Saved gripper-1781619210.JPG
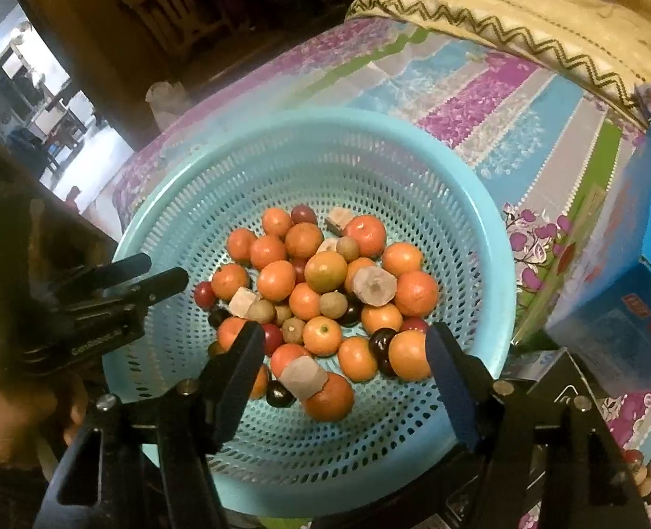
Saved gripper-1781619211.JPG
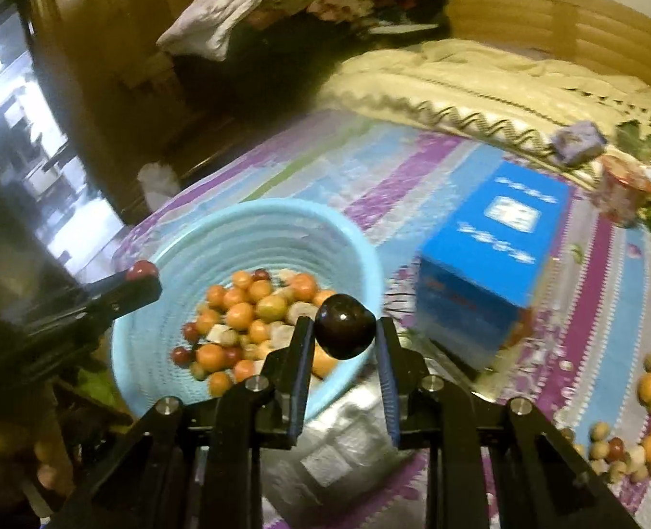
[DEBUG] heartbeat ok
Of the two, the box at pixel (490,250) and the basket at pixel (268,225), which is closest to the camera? the box
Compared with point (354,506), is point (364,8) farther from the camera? yep
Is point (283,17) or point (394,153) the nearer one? point (394,153)
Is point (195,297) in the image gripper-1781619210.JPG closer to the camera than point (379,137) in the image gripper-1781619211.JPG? yep
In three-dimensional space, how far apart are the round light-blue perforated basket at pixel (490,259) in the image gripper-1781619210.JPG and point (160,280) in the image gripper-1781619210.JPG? 21.7cm
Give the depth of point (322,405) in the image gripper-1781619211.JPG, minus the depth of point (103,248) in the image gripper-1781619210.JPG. -97.7cm
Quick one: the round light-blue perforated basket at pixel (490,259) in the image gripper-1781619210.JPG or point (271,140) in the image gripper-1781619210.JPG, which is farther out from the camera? point (271,140) in the image gripper-1781619210.JPG
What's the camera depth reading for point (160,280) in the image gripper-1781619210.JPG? 17.9cm
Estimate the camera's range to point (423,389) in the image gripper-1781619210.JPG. 19.4cm
